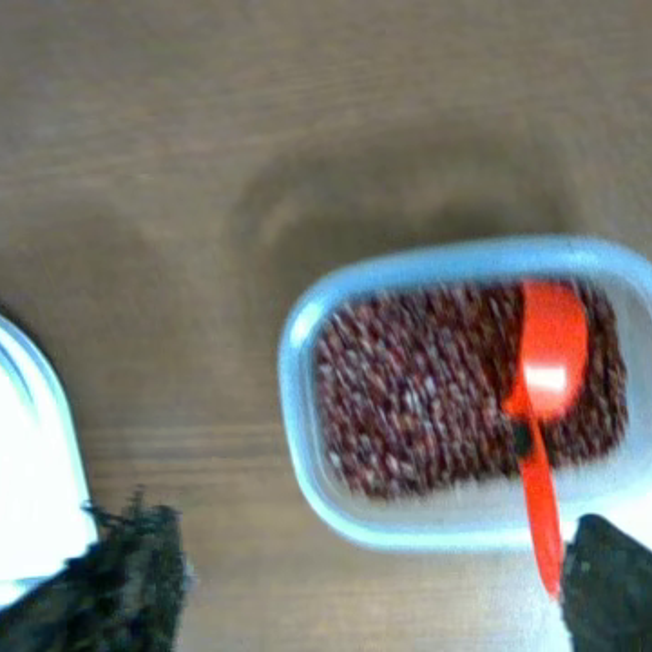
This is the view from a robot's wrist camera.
Is the bowl seen at column 468, row 517 left or right of the robot hand?
A: right
B: left
Answer: A: right
By how much, and which way, is the scoop seen at column 553, row 346 off to the side of the gripper?
A: 7 centimetres to the left
B: 7 centimetres to the right
Answer: B: 7 centimetres to the right
Find the depth of the bowl seen at column 468, row 517.
A: 25 centimetres
B: 36 centimetres
Answer: A: 25 centimetres
